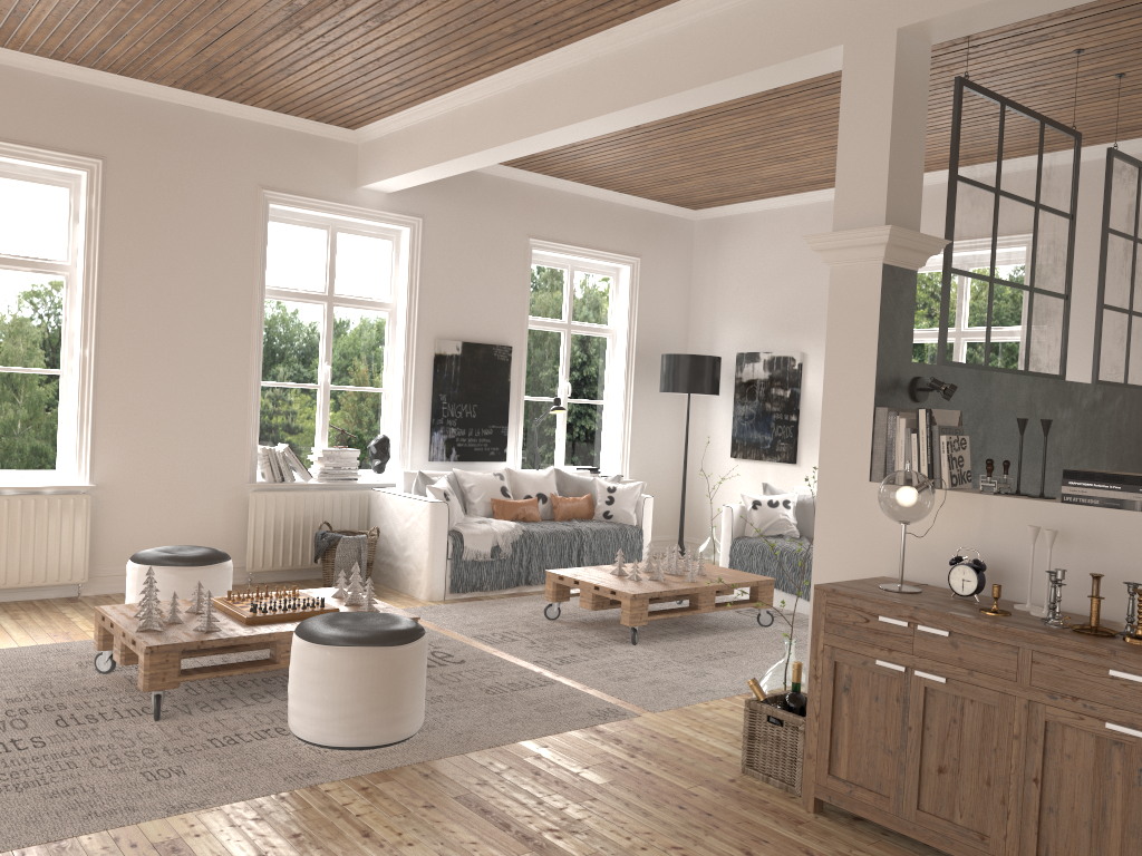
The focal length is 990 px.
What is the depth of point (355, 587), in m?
4.64
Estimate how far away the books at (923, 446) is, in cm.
351.7
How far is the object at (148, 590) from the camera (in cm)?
424.3
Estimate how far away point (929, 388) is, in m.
3.67
